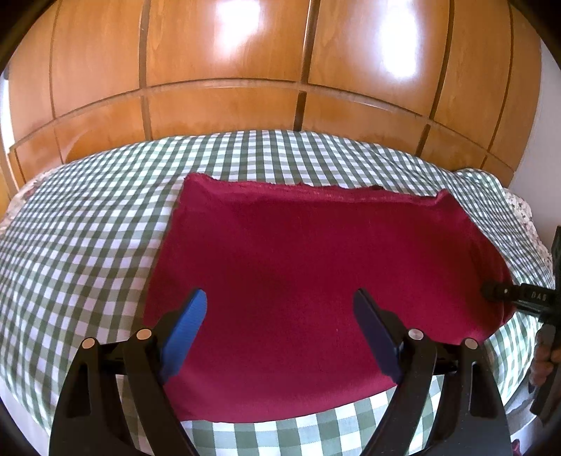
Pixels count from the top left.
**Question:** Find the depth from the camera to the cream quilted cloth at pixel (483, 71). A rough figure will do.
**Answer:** not found

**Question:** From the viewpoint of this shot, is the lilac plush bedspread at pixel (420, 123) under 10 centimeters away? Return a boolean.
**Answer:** can't see any lilac plush bedspread

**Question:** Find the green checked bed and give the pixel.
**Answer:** (105, 217)

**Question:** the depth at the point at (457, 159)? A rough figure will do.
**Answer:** 55 centimeters

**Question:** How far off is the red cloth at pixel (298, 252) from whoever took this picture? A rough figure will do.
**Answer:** 20 centimeters

